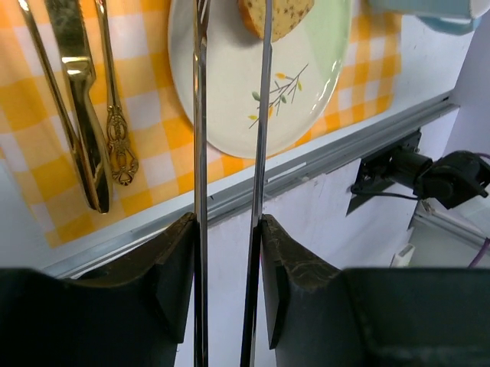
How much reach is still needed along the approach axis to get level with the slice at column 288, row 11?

about 17.3 cm

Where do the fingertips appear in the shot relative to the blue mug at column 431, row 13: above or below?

below

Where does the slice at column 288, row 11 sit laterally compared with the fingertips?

4.3 cm to the right

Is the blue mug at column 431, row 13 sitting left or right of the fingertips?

right

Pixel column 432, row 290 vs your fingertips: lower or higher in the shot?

lower

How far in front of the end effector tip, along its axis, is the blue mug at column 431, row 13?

about 22.9 cm

